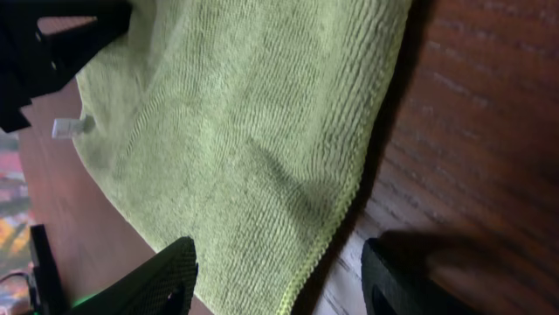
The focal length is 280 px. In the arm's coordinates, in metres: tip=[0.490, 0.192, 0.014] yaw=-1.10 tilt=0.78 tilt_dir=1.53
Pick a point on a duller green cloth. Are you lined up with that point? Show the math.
Duller green cloth: at (233, 92)
Where the gripper would land if lowered vertically: (309, 243)
Gap right in the image ~ -0.046 m
Gap up in the image ~ 0.062 m
Image right, in the arm's axes = (cos(yaw), sin(yaw)) = (cos(-1.10), sin(-1.10)) = (0.454, -0.891)
Image up, in the arm's axes = (-sin(yaw), cos(yaw)) = (0.891, 0.454)
Move = gap right * image right + gap up * image up = -0.046 * (0.454, -0.891) + 0.062 * (0.891, 0.454) = (0.034, 0.069) m
New position = tip + move = (0.490, 0.192) + (0.034, 0.069) = (0.524, 0.261) m
Distance to move = sqrt(0.034**2 + 0.069**2) = 0.077 m
Lined up (within 0.02 m)? 0.077 >= 0.02, so no
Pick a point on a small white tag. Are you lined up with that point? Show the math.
Small white tag: at (68, 127)
Where the gripper would land if lowered vertically: (309, 243)
Gap right in the image ~ -0.279 m
Gap up in the image ~ 0.049 m
Image right, in the arm's axes = (cos(yaw), sin(yaw)) = (cos(-1.10), sin(-1.10)) = (0.454, -0.891)
Image up, in the arm's axes = (-sin(yaw), cos(yaw)) = (0.891, 0.454)
Move = gap right * image right + gap up * image up = -0.279 * (0.454, -0.891) + 0.049 * (0.891, 0.454) = (-0.083, 0.271) m
New position = tip + move = (0.490, 0.192) + (-0.083, 0.271) = (0.407, 0.463) m
Distance to move = sqrt((-0.083)**2 + 0.271**2) = 0.283 m
Lined up (within 0.02 m)? 0.283 >= 0.02, so no
